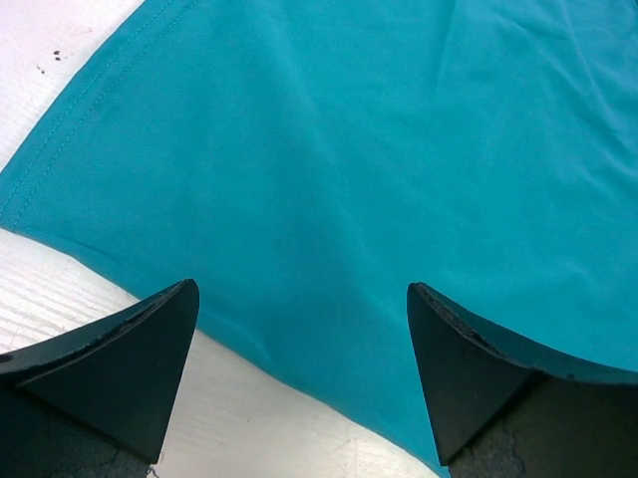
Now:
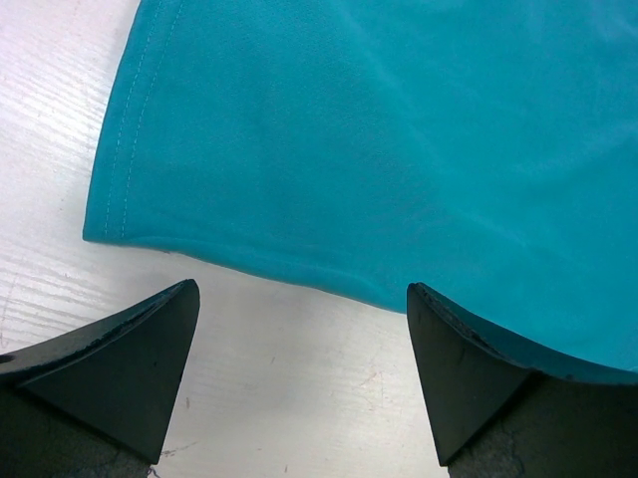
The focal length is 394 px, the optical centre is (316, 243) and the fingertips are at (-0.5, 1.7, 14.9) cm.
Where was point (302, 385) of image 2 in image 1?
[276, 444]
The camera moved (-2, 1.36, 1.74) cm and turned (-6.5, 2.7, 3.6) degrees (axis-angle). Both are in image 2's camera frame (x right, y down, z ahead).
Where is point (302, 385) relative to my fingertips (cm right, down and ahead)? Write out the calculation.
In image 1: (276, 444)
Lens distortion: small
With the camera's turn undone = (276, 444) rotated by (6.5, -2.7, -3.6) degrees = (270, 394)
Parallax in x = 270 - 302 = -32 px
Pixels from centre = 270 - 316 = -46 px
Depth = (focal length · move right - pixels from centre · move ahead) / parallax = (394 · (-2) - (-46) · 1.74) / (-32) = (-788 - (-80.04)) / (-32) = -707.96 / (-32) = 22.1 cm
Right of the camera = (x - centre x) · depth / focal length = (302 - 316) · 22.1 / 394 = -0.8 cm
Down from the camera = (y - centre y) · depth / focal length = (385 - 243) · 22.1 / 394 = 8.0 cm
Offset = (right, down, depth) - fingertips = (-0.8, 8.0, 22.1) - (-0.5, 1.7, 14.9) = (-0.3, 6.3, 7.2) cm
If I closed now, would that point be between the fingertips? no
